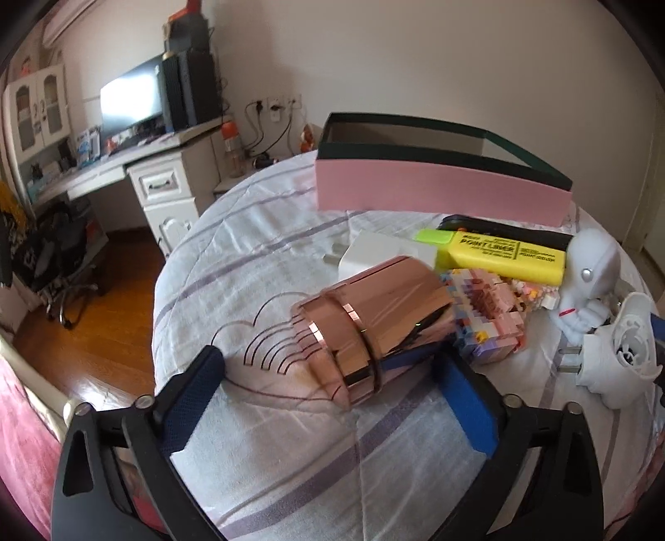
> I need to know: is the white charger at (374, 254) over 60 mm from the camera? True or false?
true
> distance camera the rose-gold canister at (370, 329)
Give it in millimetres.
77 mm
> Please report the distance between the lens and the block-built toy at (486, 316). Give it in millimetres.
95 mm
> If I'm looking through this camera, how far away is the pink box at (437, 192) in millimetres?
194 mm
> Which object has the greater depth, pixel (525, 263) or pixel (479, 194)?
pixel (479, 194)
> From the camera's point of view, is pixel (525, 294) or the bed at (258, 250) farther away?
the bed at (258, 250)
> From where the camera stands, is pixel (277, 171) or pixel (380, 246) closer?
pixel (380, 246)
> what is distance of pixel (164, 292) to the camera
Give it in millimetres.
146 mm
